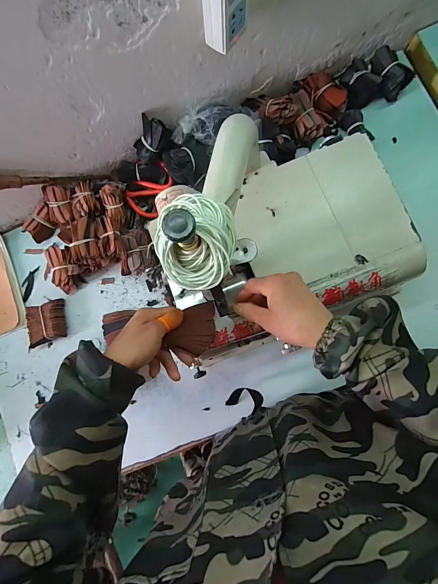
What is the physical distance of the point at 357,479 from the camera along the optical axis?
0.269 meters

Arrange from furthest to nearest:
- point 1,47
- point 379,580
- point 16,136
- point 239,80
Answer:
point 239,80, point 16,136, point 1,47, point 379,580

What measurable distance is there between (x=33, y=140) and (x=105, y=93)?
0.135 meters

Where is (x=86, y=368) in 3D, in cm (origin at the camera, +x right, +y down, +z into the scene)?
(-13.8, 8.0, 31.0)

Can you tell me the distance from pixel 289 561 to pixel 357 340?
0.585ft

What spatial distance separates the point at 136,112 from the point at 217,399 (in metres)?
0.508

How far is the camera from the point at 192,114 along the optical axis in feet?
1.687

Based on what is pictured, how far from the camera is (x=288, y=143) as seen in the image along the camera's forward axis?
0.547m

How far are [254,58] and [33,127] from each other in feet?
1.166

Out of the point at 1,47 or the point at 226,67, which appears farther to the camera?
the point at 226,67

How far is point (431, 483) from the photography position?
0.251 metres

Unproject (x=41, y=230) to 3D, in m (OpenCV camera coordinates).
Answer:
(-0.355, -0.122, 0.597)

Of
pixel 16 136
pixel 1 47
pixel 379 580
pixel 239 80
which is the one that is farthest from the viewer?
pixel 239 80

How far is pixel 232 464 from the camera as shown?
13.61 inches

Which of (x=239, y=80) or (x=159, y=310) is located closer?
(x=159, y=310)

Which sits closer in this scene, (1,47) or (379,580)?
(379,580)

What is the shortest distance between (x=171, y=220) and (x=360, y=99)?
21.58 inches

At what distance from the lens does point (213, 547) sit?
24.5 cm

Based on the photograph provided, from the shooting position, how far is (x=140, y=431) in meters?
0.554

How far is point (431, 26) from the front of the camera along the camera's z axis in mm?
569

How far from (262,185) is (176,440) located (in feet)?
1.517

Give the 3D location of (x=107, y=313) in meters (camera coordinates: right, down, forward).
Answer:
(-0.219, 0.043, 0.585)

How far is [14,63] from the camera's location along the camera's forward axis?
1.160 feet
